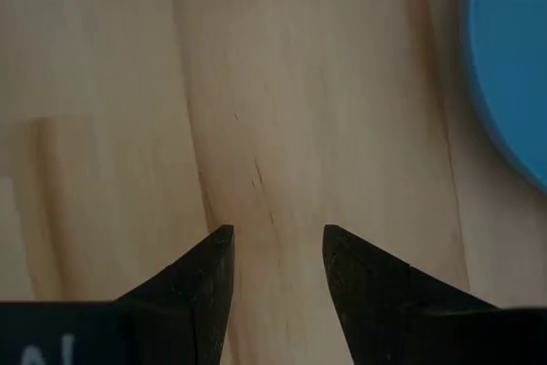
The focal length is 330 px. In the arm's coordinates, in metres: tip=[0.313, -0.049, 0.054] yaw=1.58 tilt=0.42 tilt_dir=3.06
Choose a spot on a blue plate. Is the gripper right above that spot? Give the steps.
Blue plate: pixel (526, 91)
Spot straight below the gripper: (269, 230)
Offset right in the image ≈ 0.138 m
Offset up in the image ≈ 0.074 m
Image right, in the arm's axes = (cos(yaw), sin(yaw)) = (cos(1.58), sin(1.58)) = (-0.009, 1.000)
Image up, in the arm's axes = (-sin(yaw), cos(yaw)) = (-1.000, -0.009)
Move = offset right × image right + offset up × image up = 0.138 × (-0.009, 1.000) + 0.074 × (-1.000, -0.009) = (-0.075, 0.137) m
New position = tip + move = (0.313, -0.049) + (-0.075, 0.137) = (0.238, 0.088) m
Length of the move = √((-0.075)² + 0.137²) = 0.156 m
Lined up (within 0.02 m)? 0.156 ≥ 0.02, so no
